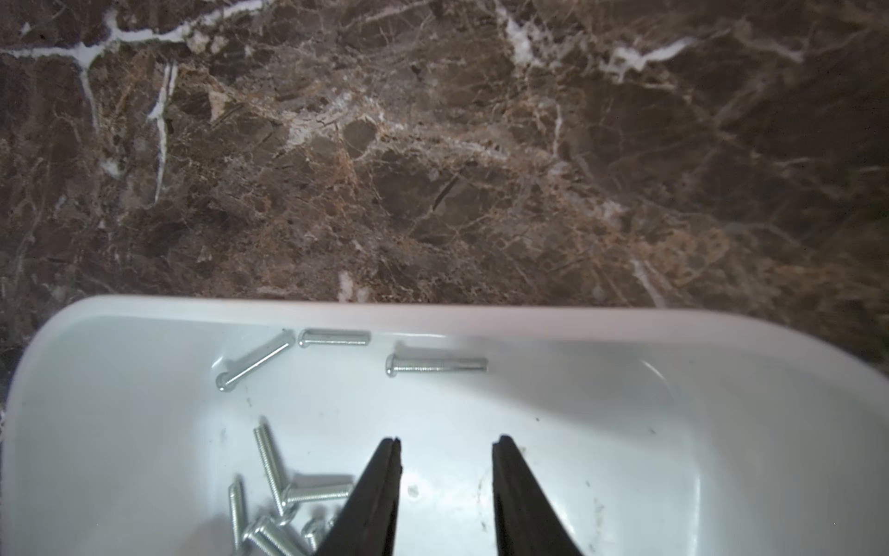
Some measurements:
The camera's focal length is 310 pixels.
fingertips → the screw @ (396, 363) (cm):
5.1
